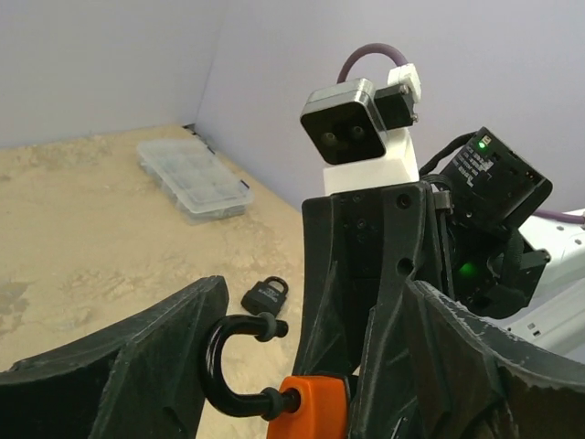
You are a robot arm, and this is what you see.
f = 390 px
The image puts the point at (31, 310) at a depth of 48 cm.
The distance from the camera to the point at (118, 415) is 8 cm.
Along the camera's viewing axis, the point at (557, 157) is 59 cm out.
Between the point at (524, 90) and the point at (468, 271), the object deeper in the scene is the point at (524, 90).
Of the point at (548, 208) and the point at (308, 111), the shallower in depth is the point at (308, 111).
